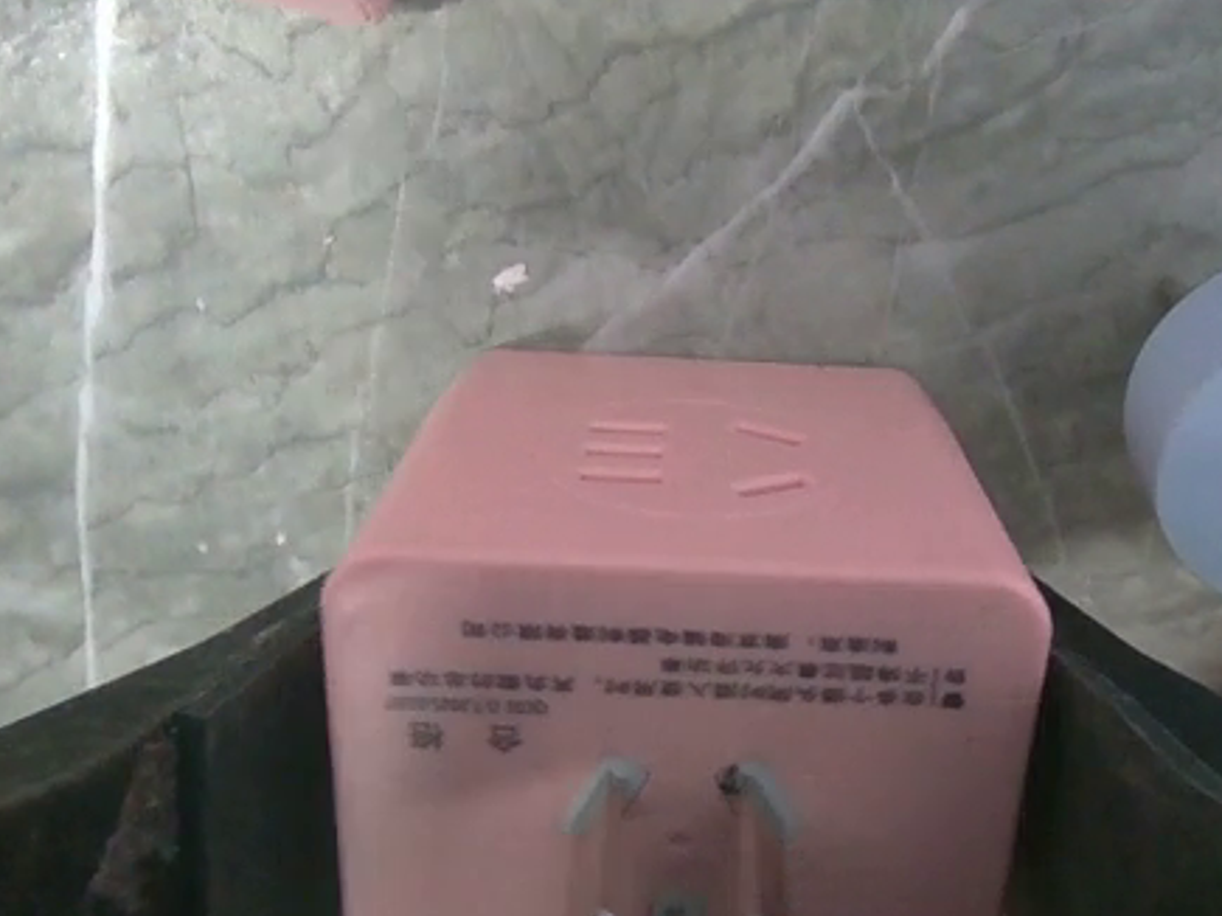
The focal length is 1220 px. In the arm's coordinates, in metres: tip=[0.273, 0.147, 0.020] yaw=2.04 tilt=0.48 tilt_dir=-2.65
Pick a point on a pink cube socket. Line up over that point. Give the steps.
Pink cube socket: pixel (686, 599)
Spot straight below the gripper: (682, 577)
Offset right in the image ≈ 0.003 m
Offset up in the image ≈ 0.023 m
Image right, in the arm's axes = (cos(yaw), sin(yaw)) = (cos(2.04), sin(2.04)) = (-0.452, 0.892)
Image up, in the arm's axes = (-sin(yaw), cos(yaw)) = (-0.892, -0.452)
Move = offset right · image right + offset up · image up = 0.003 · (-0.452, 0.892) + 0.023 · (-0.892, -0.452) = (-0.022, -0.008) m
New position = tip + move = (0.273, 0.147) + (-0.022, -0.008) = (0.251, 0.139) m
Length of the move = √((-0.022)² + (-0.008)²) = 0.023 m
Lined up before the move (within 0.02 m)? 0.023 ≥ 0.02, so no
